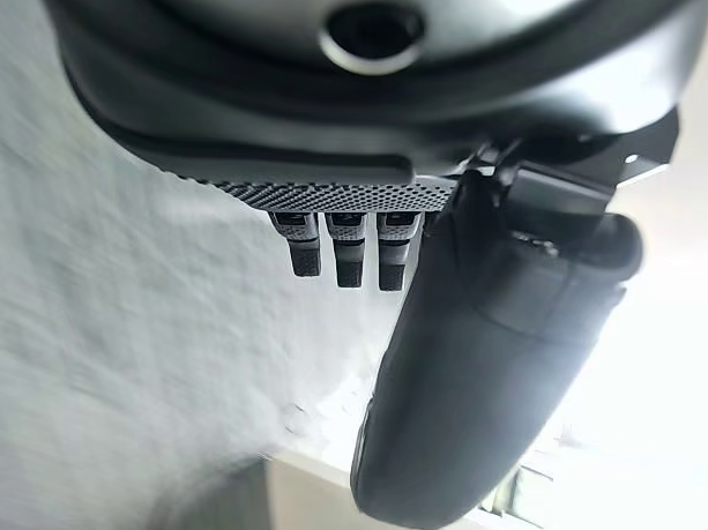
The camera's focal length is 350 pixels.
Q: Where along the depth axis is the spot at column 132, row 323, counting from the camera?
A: Around 21.8 inches.
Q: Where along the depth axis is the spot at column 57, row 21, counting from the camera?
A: Around 2.0 inches.
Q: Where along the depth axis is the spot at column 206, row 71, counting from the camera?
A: Around 2.0 inches.
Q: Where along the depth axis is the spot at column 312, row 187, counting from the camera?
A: Around 3.1 inches.
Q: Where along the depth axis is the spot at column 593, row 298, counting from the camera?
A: Around 2.1 inches.
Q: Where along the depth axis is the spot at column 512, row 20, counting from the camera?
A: Around 1.6 inches.
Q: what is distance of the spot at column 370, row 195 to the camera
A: Around 3.4 inches.
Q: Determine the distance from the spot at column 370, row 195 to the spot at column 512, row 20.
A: Around 1.9 inches.
